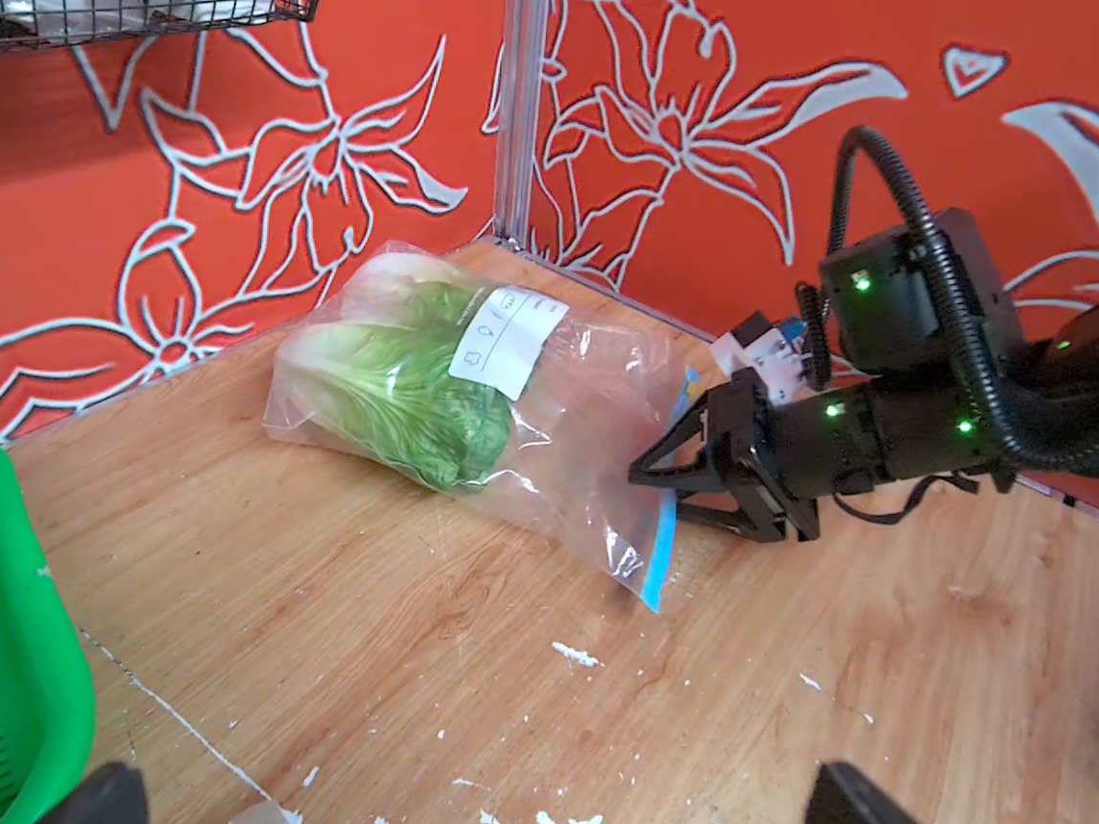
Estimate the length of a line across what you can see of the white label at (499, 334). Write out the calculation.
Physical size ≈ 5.4 cm
Endpoints: (472, 320), (538, 356)
Size in the image = √((538 - 472)² + (356 - 320)²) = 75 px
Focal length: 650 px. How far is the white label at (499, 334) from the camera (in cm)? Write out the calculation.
Distance from the camera = focal length × physical size / size in the image = 650 × 5.4 / 75 = 46.8 cm
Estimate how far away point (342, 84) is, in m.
0.615
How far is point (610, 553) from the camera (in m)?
0.434
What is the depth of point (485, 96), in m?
0.766
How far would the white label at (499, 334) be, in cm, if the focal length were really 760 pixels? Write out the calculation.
Distance from the camera = focal length × physical size / size in the image = 760 × 5.4 / 75 = 54.7 cm
